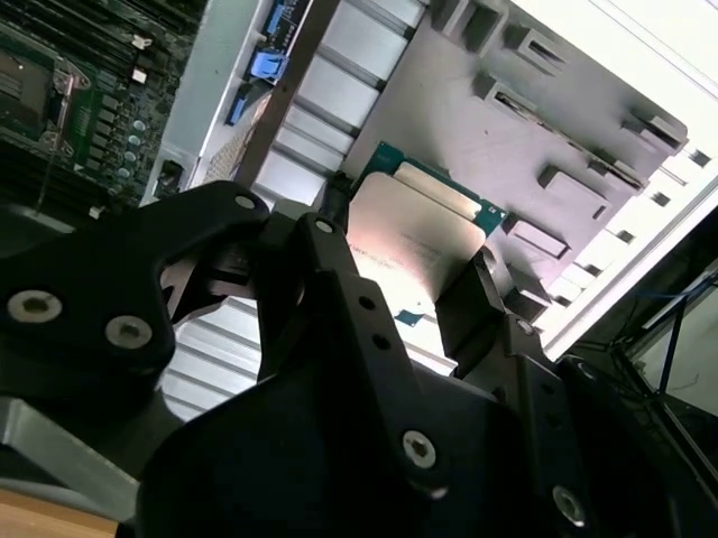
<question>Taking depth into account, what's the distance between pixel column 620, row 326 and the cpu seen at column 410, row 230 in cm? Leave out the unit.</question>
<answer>152</answer>
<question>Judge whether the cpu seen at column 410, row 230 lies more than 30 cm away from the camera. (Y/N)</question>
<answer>N.</answer>
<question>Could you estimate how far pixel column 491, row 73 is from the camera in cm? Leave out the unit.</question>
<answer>31</answer>
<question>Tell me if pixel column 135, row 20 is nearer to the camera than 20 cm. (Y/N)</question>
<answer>N.</answer>
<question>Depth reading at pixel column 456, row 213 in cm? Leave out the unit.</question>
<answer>14</answer>
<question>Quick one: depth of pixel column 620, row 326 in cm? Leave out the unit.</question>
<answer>141</answer>
